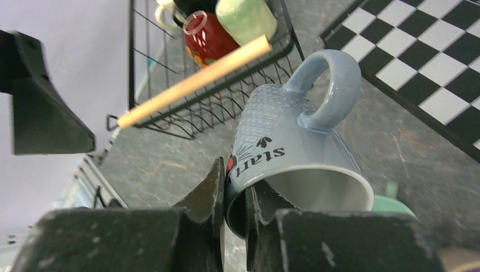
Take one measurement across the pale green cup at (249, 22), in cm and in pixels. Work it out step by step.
Real span: about 11.0 cm
Edges: (219, 22), (277, 22)
Span in the image = 277 - 219 = 58 px
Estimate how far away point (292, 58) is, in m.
0.472
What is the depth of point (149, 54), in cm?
72.9
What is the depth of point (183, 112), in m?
0.585
